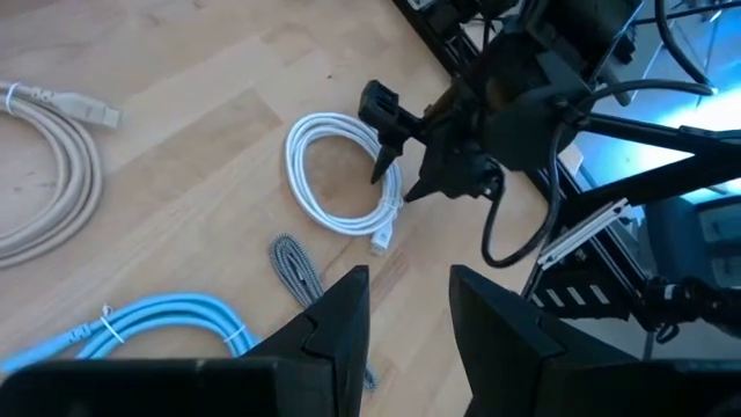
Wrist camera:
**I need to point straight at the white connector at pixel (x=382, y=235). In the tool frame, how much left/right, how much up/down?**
0.1 cm to the left / 11.1 cm down

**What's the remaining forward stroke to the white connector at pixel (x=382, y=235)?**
about 28.7 cm

